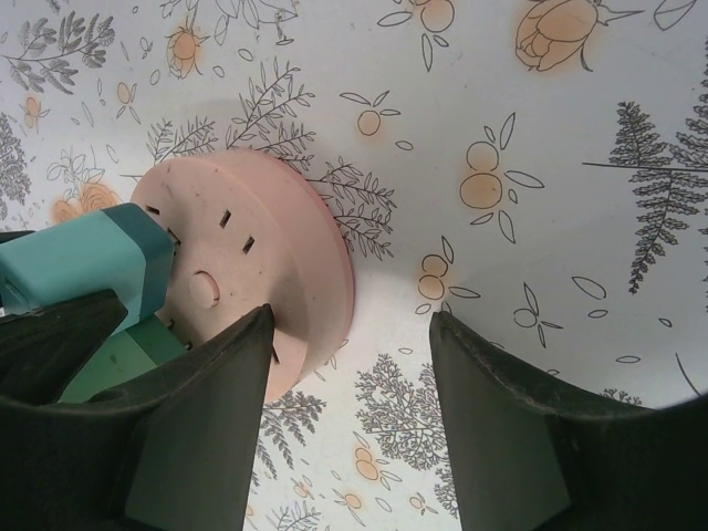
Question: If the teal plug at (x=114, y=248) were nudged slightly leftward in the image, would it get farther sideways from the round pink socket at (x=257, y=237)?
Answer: yes

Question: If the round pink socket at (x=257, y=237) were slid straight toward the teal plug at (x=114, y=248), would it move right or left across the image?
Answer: left

